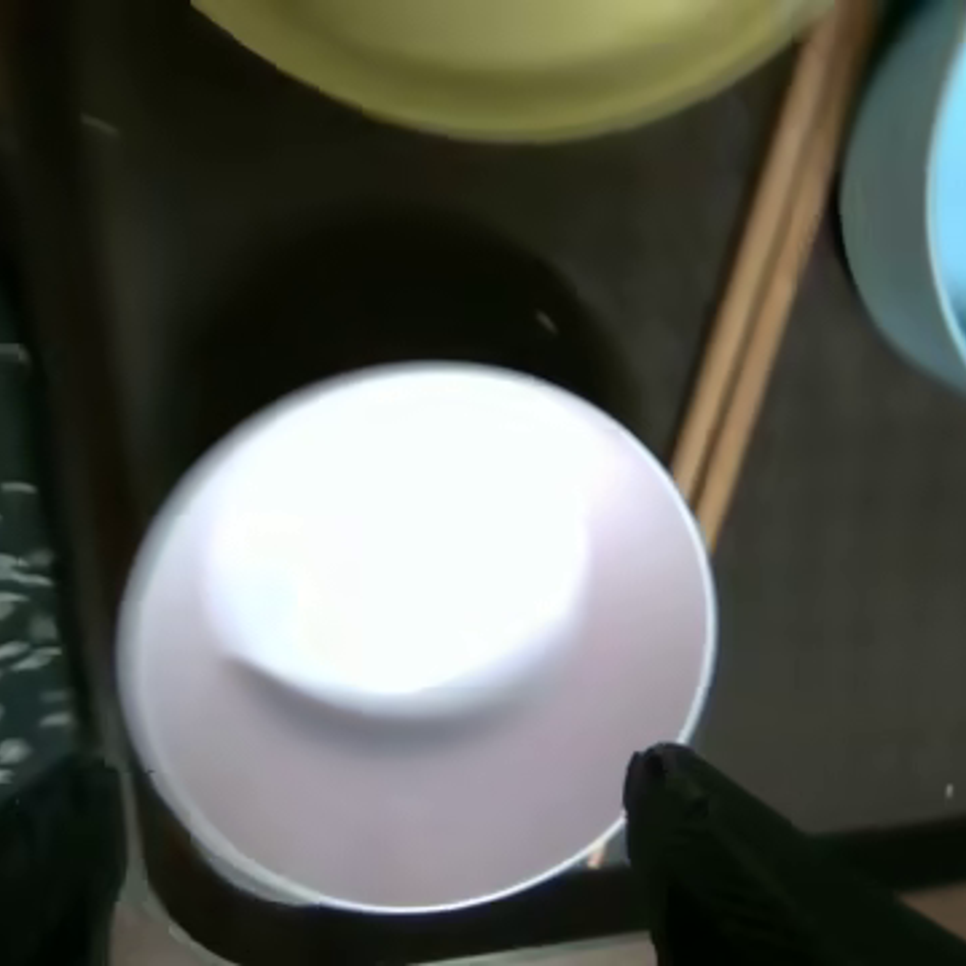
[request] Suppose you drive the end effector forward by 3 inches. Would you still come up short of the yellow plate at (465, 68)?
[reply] yes
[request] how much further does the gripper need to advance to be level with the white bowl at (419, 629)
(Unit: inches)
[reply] 4.5 inches
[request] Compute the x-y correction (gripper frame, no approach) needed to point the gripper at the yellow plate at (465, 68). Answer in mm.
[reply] right 22 millimetres and up 70 millimetres
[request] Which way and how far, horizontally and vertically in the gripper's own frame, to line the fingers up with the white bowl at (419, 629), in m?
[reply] right 0.014 metres and down 0.059 metres
